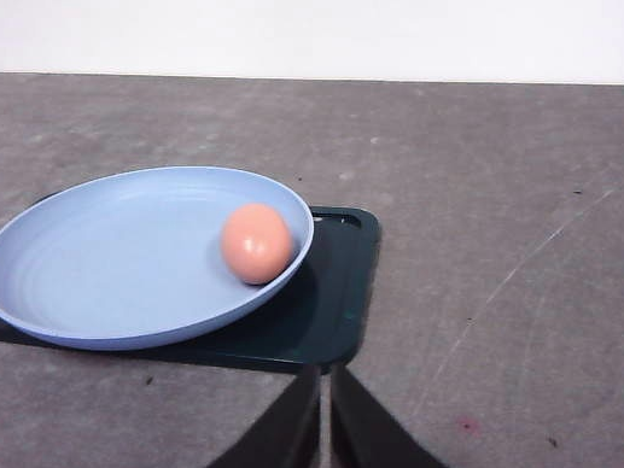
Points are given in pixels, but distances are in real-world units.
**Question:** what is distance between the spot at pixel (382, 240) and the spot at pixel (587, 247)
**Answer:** 14.0cm

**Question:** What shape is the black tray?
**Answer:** The black tray is rectangular with rounded corners.

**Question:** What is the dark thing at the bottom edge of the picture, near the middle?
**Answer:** It looks like the fingers of my own gripper.

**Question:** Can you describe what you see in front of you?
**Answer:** A light blue plate rests on a black tray on a worn, dark greyish-brown surface, and a pinkish-orange egg-like object sits on the plate. The tips of my dark gripper show at the bottom of the view, and there is a white background along the top.

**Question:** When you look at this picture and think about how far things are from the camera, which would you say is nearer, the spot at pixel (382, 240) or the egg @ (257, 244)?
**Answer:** the egg @ (257, 244)

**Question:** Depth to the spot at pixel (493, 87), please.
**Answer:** 68.0cm

